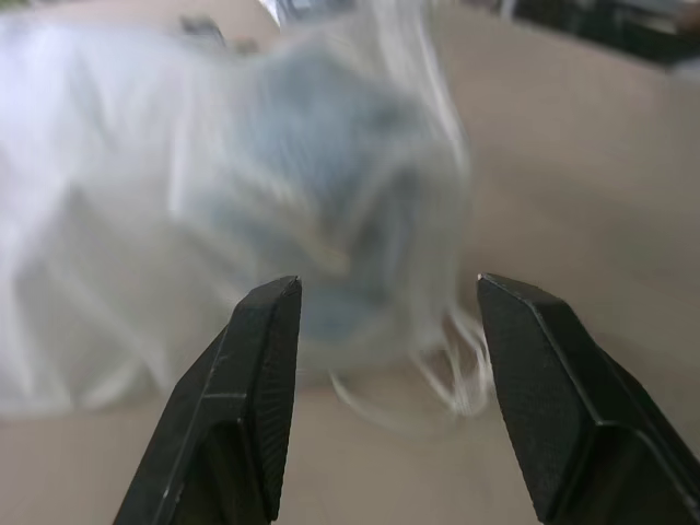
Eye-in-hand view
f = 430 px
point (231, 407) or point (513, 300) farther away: Point (513, 300)
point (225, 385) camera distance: 64 millimetres
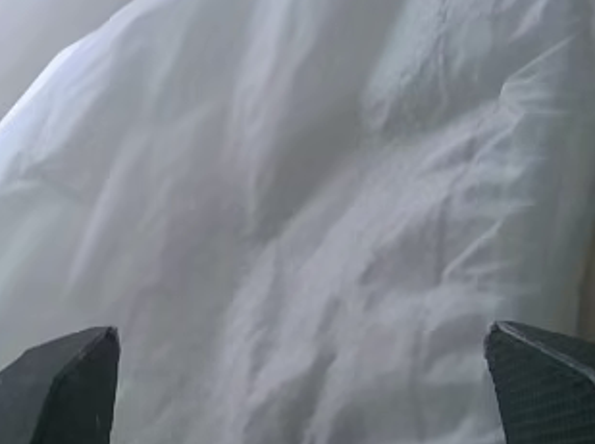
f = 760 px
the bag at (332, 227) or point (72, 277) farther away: Point (72, 277)
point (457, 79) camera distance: 169 millimetres
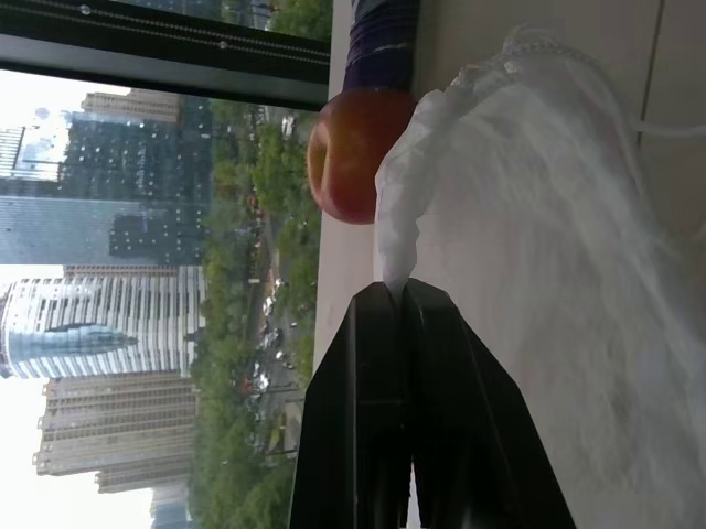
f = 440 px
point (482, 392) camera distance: 62 millimetres
